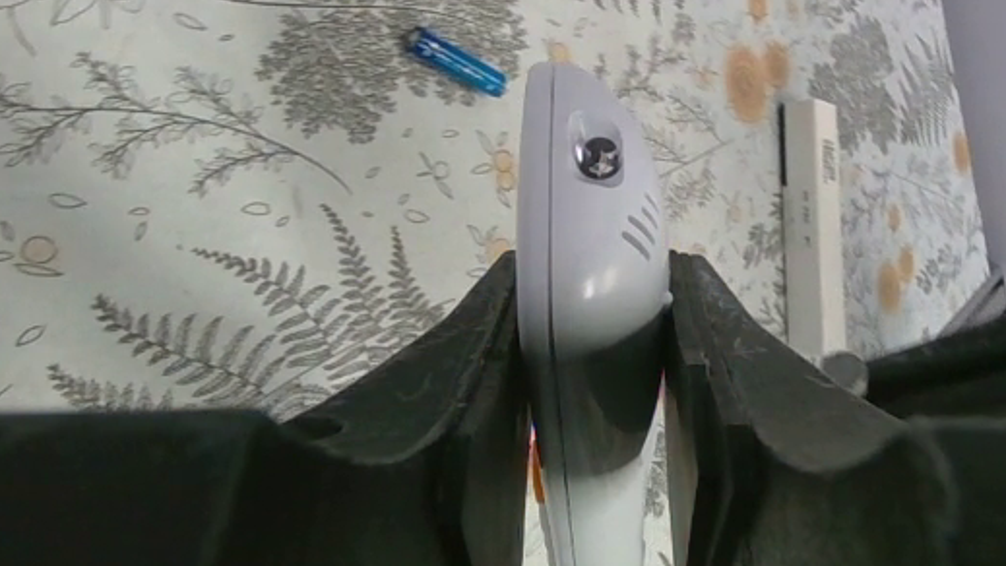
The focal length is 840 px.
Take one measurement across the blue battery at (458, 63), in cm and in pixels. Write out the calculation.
Real size ~ 4.5 cm
Opposite edges: (406, 35), (505, 88)
Size in the image = sqrt((505 - 406)**2 + (88 - 35)**2) = 112 px
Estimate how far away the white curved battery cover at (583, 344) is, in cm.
11.6
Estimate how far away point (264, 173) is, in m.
0.261
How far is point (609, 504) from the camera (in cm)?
12.4
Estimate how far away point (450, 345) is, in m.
0.100
